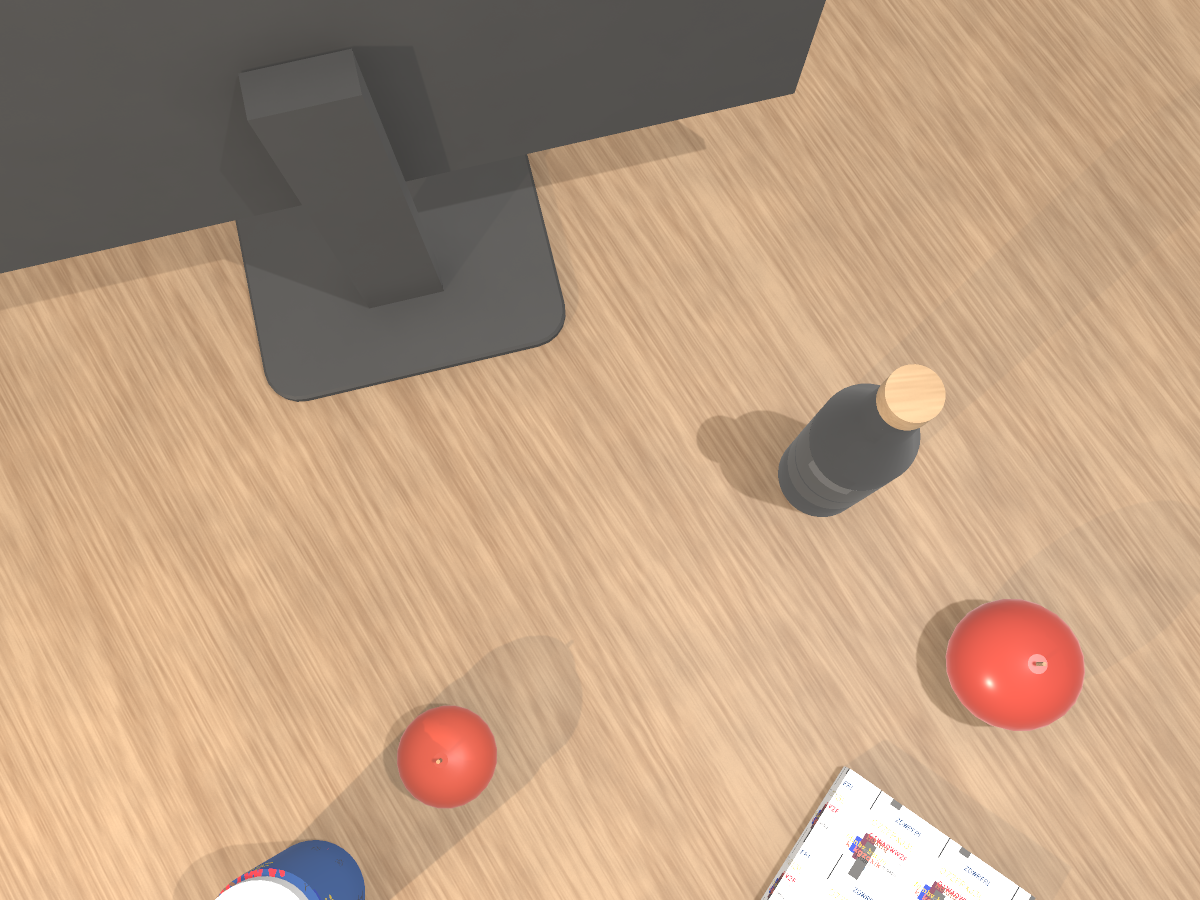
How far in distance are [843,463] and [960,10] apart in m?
0.436

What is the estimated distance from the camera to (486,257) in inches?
30.46

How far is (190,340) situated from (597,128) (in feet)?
1.120

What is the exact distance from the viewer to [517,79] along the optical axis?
57.2 centimetres

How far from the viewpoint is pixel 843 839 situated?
686mm

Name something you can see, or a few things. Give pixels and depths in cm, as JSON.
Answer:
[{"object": "bottle", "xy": [859, 441], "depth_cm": 58.2}]

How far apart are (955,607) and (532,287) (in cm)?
37.2

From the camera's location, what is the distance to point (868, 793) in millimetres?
691

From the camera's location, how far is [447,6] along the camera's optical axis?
49.8cm

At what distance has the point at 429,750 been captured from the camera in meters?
0.659

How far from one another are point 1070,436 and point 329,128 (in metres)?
0.543

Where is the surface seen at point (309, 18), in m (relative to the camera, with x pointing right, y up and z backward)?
(-0.132, 0.195, -0.482)

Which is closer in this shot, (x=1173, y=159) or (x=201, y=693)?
(x=201, y=693)

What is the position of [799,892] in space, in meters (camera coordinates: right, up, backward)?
(0.127, -0.282, -0.679)

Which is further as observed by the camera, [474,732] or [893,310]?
[893,310]

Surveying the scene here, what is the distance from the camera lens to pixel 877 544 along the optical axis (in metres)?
0.742

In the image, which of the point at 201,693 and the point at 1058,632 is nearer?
the point at 1058,632

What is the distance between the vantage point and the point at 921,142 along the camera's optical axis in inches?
31.58
